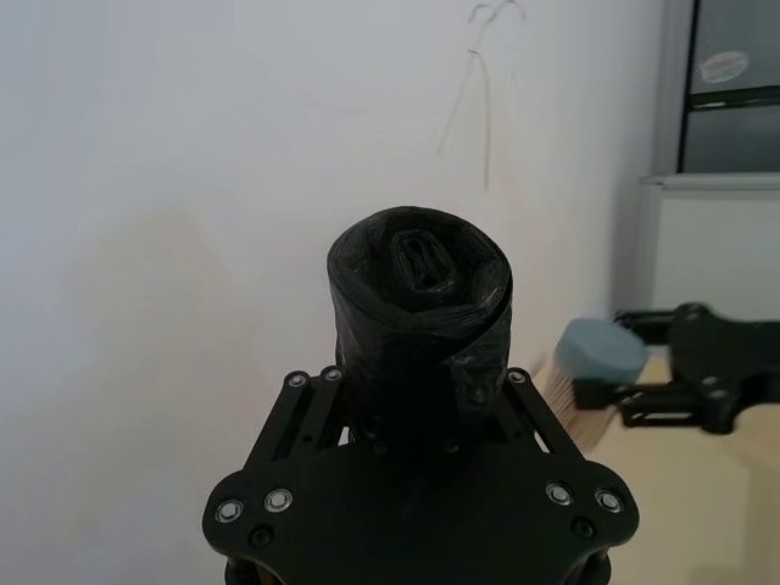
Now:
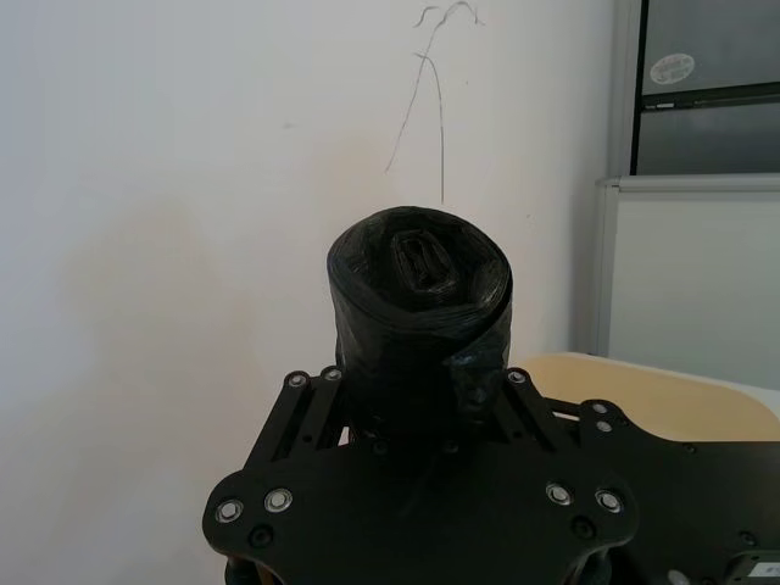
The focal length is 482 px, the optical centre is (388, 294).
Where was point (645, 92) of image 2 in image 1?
[694, 90]
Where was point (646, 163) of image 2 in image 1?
[694, 162]
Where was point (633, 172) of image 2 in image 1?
[679, 170]
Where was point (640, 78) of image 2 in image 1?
[689, 77]
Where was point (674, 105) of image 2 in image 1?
[725, 104]
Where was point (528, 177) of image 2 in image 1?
[571, 172]
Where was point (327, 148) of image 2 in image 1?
[385, 134]
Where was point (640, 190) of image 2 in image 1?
[687, 188]
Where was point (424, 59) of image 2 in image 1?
[474, 53]
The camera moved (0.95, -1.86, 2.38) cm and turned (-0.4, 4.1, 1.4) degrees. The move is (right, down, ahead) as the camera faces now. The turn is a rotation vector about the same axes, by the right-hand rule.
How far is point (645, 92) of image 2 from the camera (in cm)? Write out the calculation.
Match in image 1: (694, 90)
Lens distortion: small
With the camera's turn undone = (694, 90) rotated by (0.4, -4.1, -1.4) degrees = (644, 88)
Parallax in y = 88 - 92 = -4 px, too small to triangulate
Depth ~ 108.7 cm
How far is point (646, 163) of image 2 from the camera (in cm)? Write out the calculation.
Match in image 1: (694, 162)
Lens distortion: small
With the camera's turn undone = (694, 162) rotated by (0.4, -4.1, -1.4) degrees = (645, 157)
Parallax in y = 157 - 163 = -6 px, too small to triangulate
Depth ~ 112.1 cm
